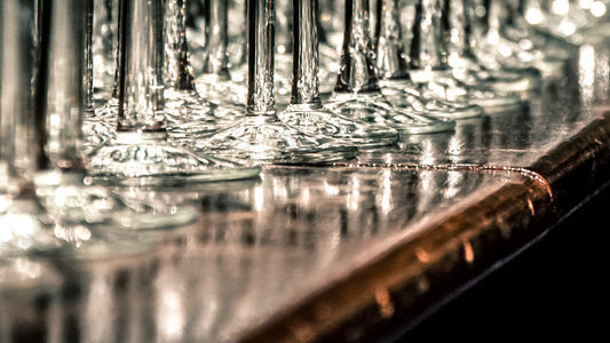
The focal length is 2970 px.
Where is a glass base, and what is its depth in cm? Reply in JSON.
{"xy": [161, 162], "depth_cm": 81.7}
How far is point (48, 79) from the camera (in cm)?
75.1
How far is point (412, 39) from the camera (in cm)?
101.2
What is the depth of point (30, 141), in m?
0.741
